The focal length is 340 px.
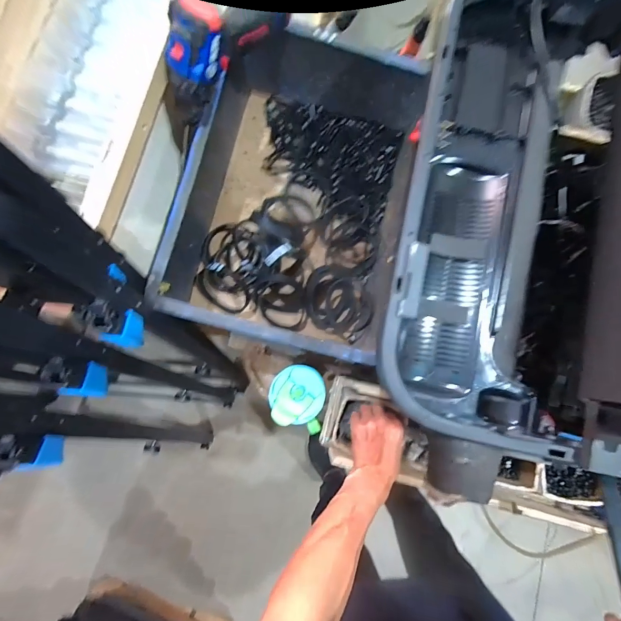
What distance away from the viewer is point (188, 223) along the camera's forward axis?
0.519 meters

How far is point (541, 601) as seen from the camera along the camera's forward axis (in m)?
1.075

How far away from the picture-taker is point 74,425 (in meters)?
1.116

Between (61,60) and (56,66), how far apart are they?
2.2 cm

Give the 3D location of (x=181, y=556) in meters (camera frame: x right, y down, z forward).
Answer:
(-0.417, 0.796, 1.118)

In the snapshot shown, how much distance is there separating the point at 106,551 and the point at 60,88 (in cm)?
137.3

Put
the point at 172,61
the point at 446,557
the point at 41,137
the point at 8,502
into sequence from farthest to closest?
the point at 8,502
the point at 41,137
the point at 446,557
the point at 172,61

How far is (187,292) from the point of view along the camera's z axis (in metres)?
0.597

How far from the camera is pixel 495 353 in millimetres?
346

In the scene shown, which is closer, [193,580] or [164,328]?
[164,328]

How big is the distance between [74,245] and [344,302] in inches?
16.94

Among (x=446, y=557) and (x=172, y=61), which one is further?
(x=446, y=557)

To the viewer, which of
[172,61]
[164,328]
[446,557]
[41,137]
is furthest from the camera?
[41,137]

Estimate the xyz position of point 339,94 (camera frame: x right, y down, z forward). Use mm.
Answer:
(53, -391, 626)

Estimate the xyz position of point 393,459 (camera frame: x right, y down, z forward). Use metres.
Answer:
(0.126, 0.226, 0.521)

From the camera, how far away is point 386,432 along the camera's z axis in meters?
0.534

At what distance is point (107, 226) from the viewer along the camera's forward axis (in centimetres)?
40.7

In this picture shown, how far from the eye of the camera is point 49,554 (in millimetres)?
1160

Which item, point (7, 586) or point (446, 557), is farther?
point (7, 586)

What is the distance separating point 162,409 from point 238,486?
0.368m

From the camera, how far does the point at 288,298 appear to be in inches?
25.68

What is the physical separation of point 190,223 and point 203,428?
84.1 cm

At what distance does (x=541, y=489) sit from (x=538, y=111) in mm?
571
